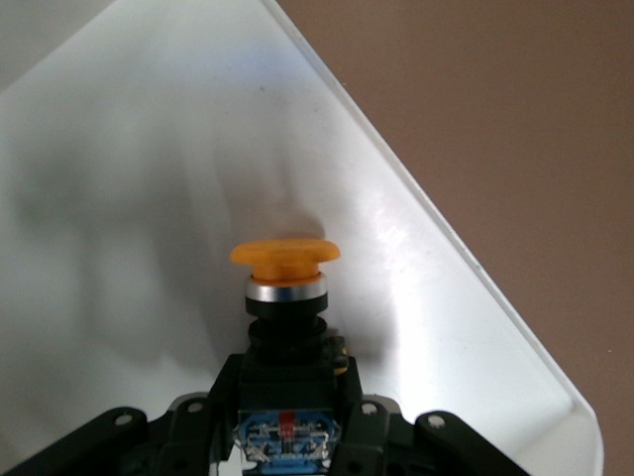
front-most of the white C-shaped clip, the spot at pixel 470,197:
Not found
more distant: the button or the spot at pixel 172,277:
The spot at pixel 172,277
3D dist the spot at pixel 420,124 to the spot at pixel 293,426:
5.2 in
